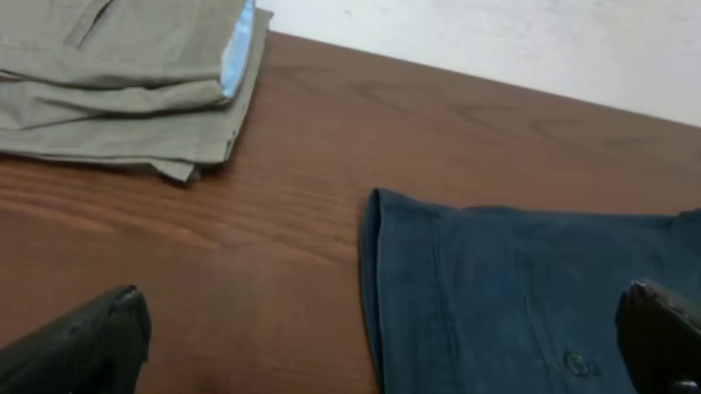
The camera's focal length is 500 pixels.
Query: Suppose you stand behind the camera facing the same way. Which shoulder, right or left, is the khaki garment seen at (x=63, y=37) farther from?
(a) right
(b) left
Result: (a) right
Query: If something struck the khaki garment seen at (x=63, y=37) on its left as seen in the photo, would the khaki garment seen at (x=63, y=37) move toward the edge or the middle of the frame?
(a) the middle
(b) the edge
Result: (a) the middle
